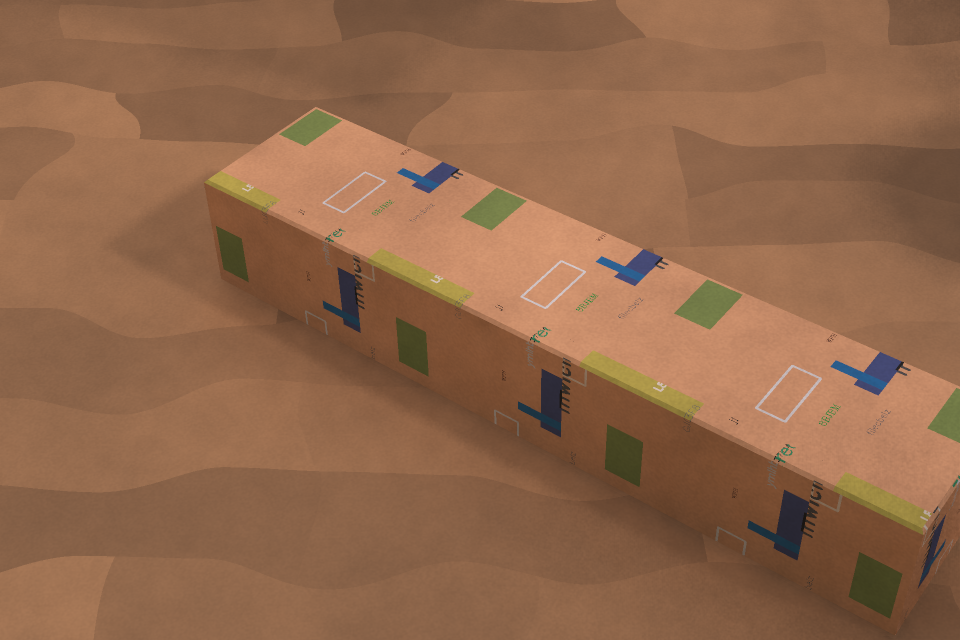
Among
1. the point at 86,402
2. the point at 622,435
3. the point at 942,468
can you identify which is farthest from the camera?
the point at 86,402

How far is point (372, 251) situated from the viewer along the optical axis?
0.357 metres

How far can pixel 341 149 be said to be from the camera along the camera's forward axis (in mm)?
389

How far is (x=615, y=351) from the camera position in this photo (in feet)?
1.076

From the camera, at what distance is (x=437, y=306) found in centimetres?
34.7

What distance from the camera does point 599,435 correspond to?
1.100 feet

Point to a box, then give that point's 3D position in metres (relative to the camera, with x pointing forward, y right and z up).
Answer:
(607, 358), at (0.326, 0.029, -0.009)

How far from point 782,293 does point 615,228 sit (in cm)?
5.3

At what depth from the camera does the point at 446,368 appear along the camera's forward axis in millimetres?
359

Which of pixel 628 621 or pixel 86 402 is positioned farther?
pixel 86 402

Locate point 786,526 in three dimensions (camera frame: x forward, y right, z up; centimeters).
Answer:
(31.2, 6.6, -4.4)

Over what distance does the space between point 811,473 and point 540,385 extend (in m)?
0.069

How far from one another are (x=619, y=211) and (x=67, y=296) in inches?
6.24

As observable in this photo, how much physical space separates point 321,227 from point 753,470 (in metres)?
0.126

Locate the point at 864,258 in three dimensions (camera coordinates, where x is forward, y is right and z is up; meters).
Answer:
(0.405, 0.108, 0.017)

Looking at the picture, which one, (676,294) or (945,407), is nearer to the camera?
(945,407)

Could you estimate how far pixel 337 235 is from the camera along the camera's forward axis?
36.2 centimetres

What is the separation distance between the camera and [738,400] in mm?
316
